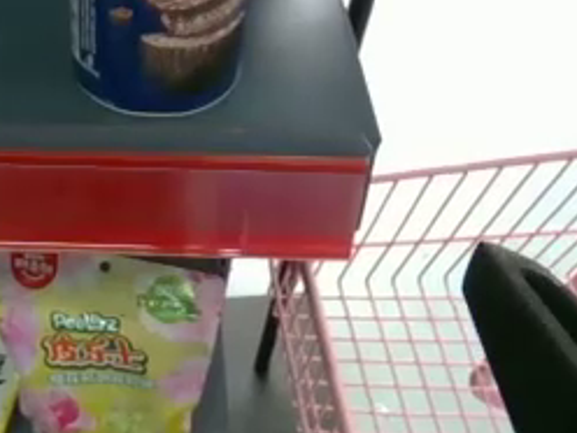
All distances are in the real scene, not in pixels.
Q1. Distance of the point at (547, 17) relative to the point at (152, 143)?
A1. approximately 91.5 inches

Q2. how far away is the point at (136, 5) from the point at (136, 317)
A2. approximately 12.3 inches

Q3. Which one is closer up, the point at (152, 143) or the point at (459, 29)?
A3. the point at (152, 143)

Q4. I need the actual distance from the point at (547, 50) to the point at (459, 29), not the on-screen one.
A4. approximately 9.2 inches

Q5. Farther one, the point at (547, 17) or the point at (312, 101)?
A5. the point at (547, 17)

